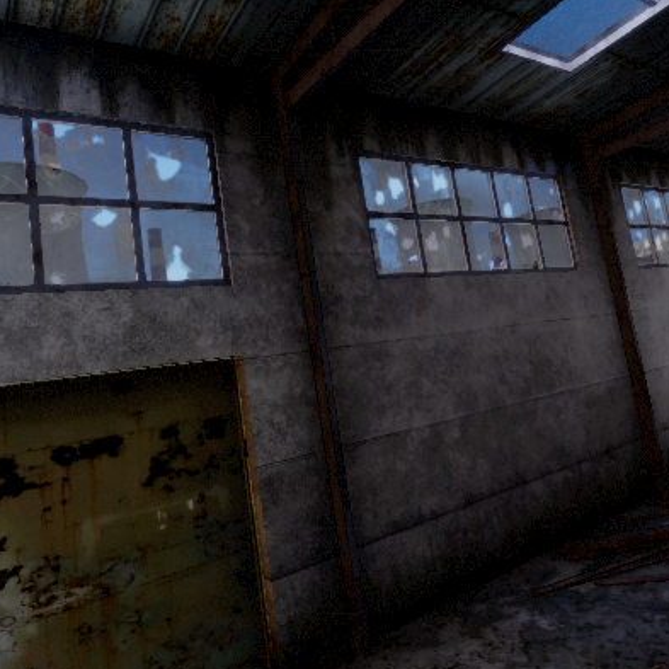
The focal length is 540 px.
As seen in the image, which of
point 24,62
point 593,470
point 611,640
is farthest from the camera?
point 593,470

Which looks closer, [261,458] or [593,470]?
[261,458]

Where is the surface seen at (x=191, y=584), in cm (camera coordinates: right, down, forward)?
(-166, 285, 636)

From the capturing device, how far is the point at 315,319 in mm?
7263

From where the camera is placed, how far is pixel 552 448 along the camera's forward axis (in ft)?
33.6

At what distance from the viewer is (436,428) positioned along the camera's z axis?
8.64 m

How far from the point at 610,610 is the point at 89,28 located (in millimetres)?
9753

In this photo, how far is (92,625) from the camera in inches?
225

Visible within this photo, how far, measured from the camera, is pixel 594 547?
929 cm

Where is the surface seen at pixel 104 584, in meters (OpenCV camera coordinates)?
(-2.46, 2.64, 5.82)

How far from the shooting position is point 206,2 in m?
6.04

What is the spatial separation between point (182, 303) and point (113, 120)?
93.8 inches

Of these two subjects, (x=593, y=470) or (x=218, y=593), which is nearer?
(x=218, y=593)

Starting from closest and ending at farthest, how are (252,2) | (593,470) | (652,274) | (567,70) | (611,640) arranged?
(252,2)
(611,640)
(567,70)
(593,470)
(652,274)

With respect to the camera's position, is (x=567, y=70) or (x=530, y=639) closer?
(x=530, y=639)

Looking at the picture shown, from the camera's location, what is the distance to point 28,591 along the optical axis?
5.39 meters

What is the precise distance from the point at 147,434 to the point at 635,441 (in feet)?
33.3

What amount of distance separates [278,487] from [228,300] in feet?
7.95

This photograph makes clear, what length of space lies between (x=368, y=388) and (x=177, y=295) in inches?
121

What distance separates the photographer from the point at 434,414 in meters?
8.66

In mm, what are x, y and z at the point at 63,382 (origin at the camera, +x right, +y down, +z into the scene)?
(-2956, 508, 5778)

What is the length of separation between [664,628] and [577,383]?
479 centimetres

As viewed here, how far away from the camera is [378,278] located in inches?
332
